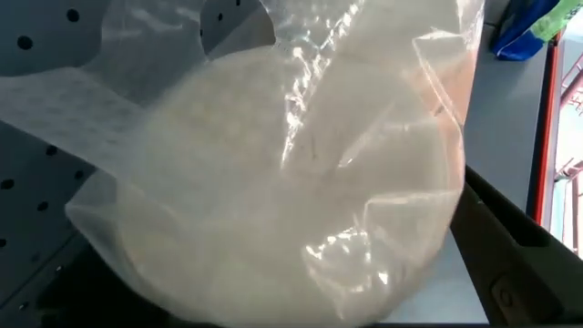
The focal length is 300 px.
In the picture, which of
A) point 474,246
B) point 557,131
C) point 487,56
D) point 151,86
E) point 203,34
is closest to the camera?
point 474,246

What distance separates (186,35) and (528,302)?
0.26 metres

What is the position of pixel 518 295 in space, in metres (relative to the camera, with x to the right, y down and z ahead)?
(0.059, 0.032, 0.078)

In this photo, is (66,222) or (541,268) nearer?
(541,268)

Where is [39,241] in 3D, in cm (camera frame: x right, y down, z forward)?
(-15.6, 4.4, 18.6)

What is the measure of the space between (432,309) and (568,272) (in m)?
0.17

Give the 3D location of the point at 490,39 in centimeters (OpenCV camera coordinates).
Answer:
(26.2, -17.2, 39.4)

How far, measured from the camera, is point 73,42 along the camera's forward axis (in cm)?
16.9

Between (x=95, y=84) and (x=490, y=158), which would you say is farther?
(x=490, y=158)

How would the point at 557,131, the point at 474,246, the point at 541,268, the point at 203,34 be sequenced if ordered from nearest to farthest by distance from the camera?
the point at 541,268 → the point at 474,246 → the point at 203,34 → the point at 557,131

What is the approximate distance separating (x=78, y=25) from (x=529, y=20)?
17.47 inches

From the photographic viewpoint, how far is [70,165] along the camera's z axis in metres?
0.18

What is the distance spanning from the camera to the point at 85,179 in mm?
194

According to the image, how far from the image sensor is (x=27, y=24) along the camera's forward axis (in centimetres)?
14.9

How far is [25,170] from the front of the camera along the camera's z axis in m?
0.16

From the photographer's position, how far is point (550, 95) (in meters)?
0.34

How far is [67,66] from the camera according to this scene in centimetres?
17.2

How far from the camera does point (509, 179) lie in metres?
0.29

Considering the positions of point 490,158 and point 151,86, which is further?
point 490,158

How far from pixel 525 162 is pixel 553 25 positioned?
16.4 centimetres

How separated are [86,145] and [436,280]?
260 millimetres

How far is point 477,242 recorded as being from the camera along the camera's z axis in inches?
3.73

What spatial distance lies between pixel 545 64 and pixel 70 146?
19.30 inches
